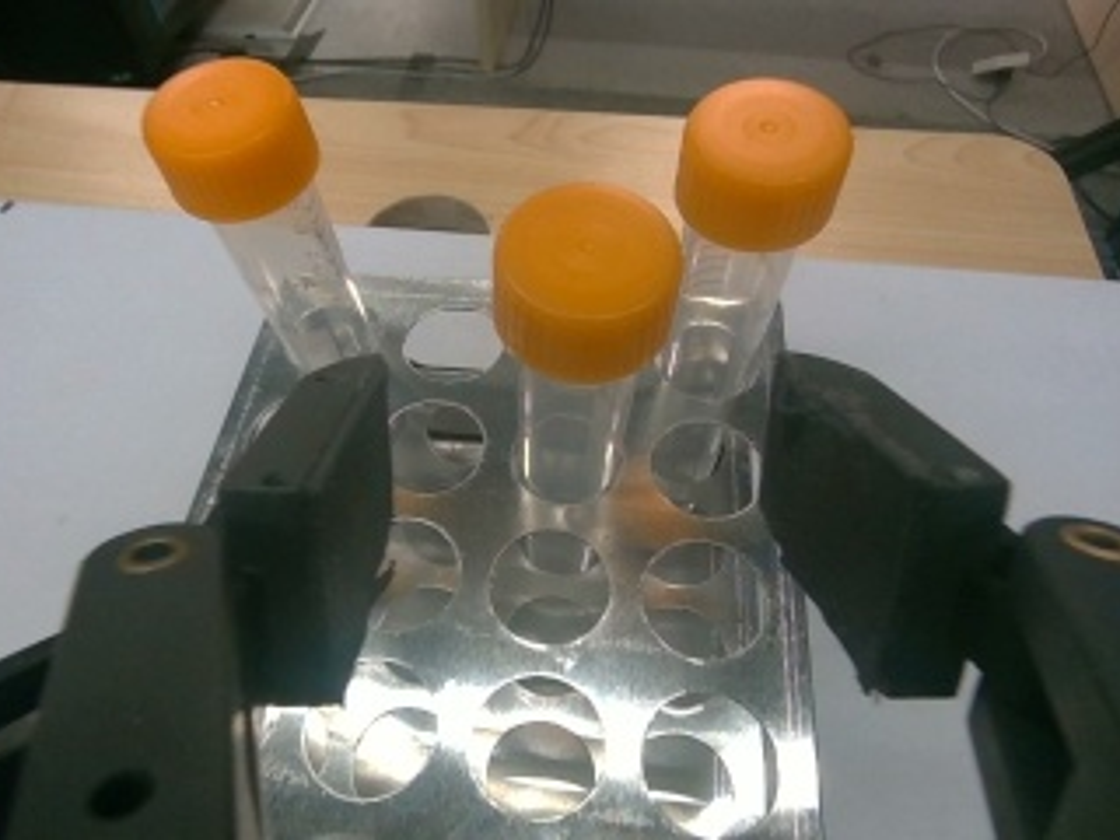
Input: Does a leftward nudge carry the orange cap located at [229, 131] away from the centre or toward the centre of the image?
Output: away from the centre
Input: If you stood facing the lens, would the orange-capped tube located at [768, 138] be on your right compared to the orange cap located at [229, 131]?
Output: no
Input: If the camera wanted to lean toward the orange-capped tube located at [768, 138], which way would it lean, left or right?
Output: right
